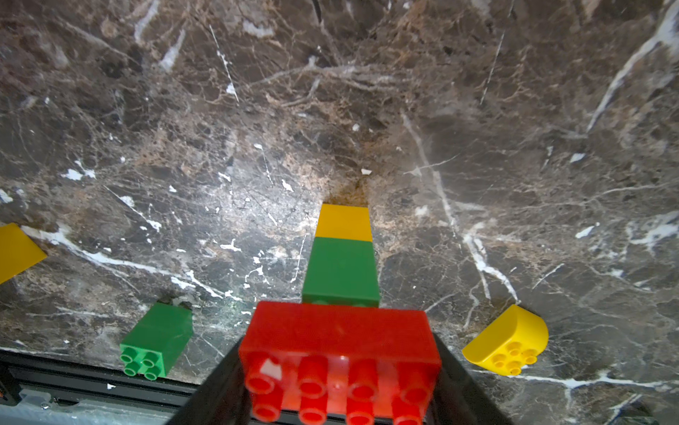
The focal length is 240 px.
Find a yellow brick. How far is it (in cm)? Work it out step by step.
Pixel: (343, 222)
Endpoints: (318, 220), (370, 224)
Size in the image = sqrt((370 - 318)**2 + (224 - 220)**2) = 52 px
Actual size ~ 3.1 cm
Depth = focal length * actual size / size in the image = 240 * 3.1 / 52 = 14.3 cm
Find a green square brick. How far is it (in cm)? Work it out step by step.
Pixel: (156, 338)
Endpoints: (134, 327), (179, 355)
Size in the image = sqrt((179 - 134)**2 + (355 - 327)**2) = 53 px
Actual size ~ 4.2 cm
Depth = focal length * actual size / size in the image = 240 * 4.2 / 53 = 19.0 cm
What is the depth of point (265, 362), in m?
0.073
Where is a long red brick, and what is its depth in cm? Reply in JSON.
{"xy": [340, 342], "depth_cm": 7.6}
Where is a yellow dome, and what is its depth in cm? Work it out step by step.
Pixel: (508, 344)
Endpoints: (485, 368), (540, 317)
Size in the image = sqrt((540 - 485)**2 + (368 - 317)**2) = 75 px
Actual size ~ 5.9 cm
Depth = focal length * actual size / size in the image = 240 * 5.9 / 75 = 18.9 cm
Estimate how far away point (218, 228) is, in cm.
17.5
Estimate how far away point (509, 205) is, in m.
0.157
